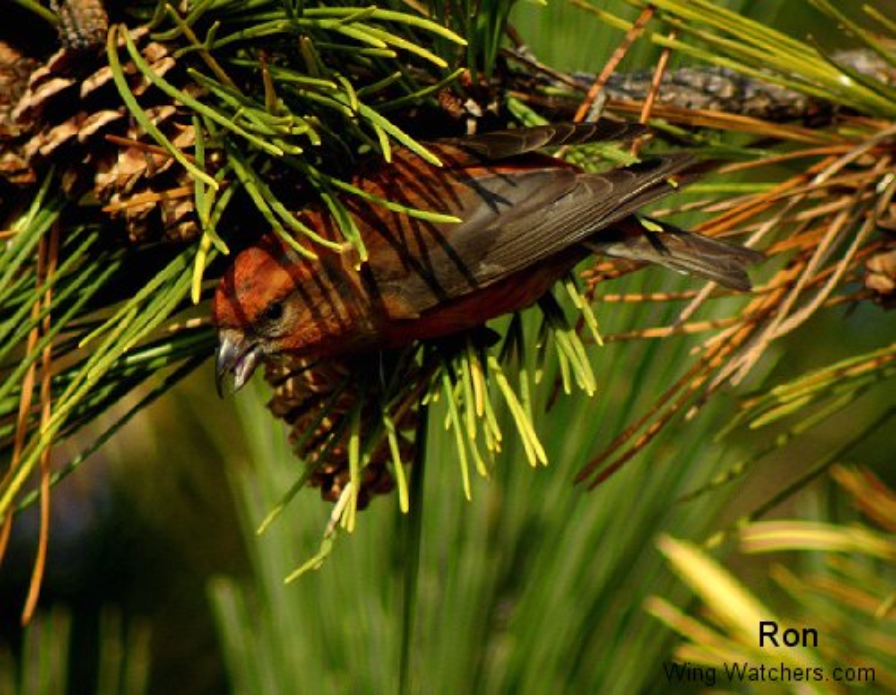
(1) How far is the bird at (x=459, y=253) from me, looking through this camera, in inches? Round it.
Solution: 21 inches.
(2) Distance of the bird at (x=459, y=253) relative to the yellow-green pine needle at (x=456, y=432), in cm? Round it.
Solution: 7 centimetres.
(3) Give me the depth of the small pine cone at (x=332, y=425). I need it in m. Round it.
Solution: 0.51 metres.
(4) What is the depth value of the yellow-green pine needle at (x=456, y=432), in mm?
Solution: 485 millimetres.
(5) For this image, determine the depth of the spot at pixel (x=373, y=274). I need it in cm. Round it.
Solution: 53 centimetres.
